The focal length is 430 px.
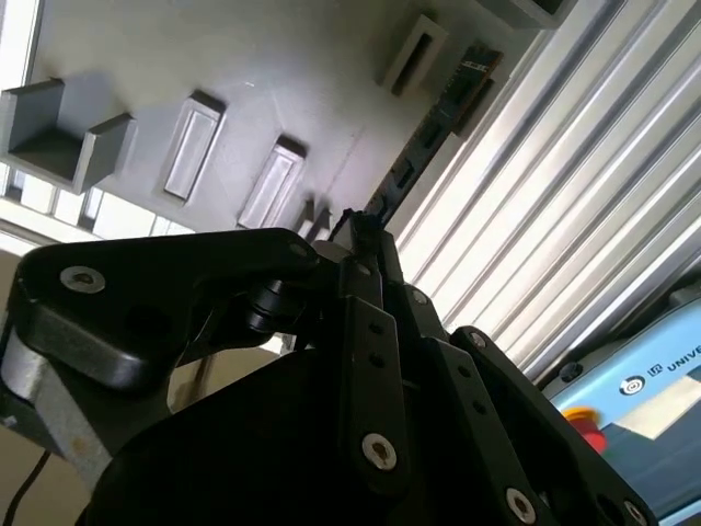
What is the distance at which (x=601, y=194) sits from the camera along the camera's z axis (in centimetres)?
26.4

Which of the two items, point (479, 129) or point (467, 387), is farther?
point (479, 129)

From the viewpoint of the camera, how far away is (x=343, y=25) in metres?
0.205

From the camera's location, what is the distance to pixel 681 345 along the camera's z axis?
279 mm

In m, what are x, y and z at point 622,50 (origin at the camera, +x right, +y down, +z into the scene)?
(0.143, -0.110, 0.224)

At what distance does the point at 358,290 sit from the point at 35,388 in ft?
0.220

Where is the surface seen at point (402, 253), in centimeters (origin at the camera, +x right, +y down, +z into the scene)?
(3.4, -0.5, 27.8)

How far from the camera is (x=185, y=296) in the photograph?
0.078m

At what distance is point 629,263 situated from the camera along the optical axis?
0.952 feet

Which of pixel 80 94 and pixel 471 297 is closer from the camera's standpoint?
pixel 80 94

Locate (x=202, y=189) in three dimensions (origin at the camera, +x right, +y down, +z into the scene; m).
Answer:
(-0.082, -0.041, 0.241)

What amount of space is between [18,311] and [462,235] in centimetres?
24.3

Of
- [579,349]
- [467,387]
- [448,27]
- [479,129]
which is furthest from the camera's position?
[579,349]

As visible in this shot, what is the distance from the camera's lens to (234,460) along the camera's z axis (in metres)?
0.062

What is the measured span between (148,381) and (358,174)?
0.191 m

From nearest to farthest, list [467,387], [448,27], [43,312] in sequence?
1. [43,312]
2. [467,387]
3. [448,27]

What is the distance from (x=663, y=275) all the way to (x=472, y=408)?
0.954 ft

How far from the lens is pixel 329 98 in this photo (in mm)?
221

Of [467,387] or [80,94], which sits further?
[80,94]

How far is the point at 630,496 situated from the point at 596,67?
0.730ft

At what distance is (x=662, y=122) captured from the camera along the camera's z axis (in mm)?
243

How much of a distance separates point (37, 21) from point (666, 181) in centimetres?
35.2

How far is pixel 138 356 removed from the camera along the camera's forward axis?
6.4 centimetres
